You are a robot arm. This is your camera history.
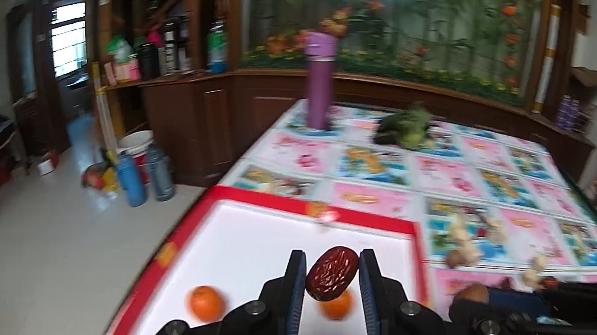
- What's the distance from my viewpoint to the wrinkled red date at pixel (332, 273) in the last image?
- roughly 11.7 cm
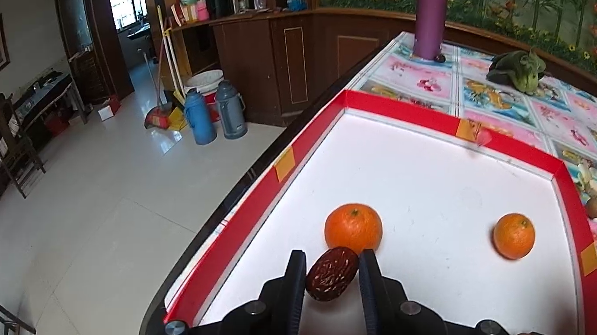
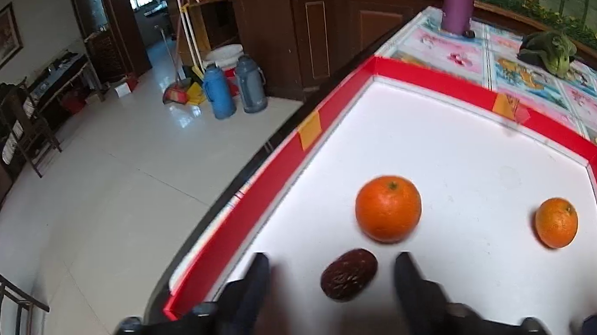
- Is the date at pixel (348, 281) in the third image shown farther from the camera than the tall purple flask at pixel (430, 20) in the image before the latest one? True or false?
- false
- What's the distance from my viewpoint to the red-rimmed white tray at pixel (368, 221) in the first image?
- roughly 32.0 cm
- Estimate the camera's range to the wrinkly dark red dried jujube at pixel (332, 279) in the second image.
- roughly 11.5 cm
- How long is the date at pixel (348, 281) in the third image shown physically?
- roughly 2.9 cm
